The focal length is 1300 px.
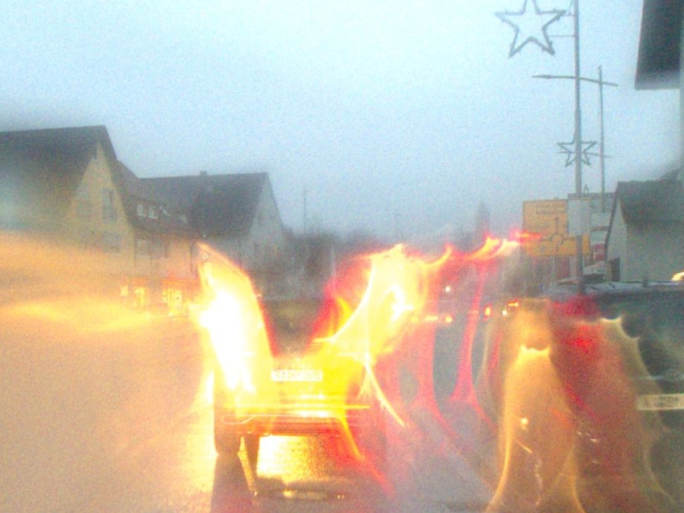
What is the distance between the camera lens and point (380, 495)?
34.8ft

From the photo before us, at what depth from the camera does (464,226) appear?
3625 centimetres

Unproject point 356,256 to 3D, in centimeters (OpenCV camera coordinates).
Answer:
(14, 1, 1272)

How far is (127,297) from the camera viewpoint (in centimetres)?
7104

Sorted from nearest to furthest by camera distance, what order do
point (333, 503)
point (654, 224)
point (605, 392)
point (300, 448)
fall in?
1. point (605, 392)
2. point (333, 503)
3. point (300, 448)
4. point (654, 224)

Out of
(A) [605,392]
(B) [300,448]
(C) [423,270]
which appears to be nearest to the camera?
(A) [605,392]

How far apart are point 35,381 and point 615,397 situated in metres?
16.1

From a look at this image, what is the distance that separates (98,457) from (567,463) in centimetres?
570

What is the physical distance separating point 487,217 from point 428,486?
82.4ft

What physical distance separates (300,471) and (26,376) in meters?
12.2

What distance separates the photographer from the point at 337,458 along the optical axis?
41.1 feet

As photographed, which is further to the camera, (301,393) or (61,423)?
(61,423)

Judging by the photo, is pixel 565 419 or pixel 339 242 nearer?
pixel 565 419

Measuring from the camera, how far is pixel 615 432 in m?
9.17

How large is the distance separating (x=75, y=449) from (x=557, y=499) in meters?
6.61

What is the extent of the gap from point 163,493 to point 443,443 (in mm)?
5055

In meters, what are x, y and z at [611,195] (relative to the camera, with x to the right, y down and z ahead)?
(7.25, -1.56, 35.62)

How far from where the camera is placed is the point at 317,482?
11811 mm

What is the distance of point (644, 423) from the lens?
359 inches

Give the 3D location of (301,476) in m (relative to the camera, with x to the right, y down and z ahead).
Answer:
(-0.38, 1.97, 12.18)

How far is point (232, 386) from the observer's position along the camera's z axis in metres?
12.6

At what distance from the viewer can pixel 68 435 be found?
15.5 m

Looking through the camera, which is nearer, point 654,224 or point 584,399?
point 584,399
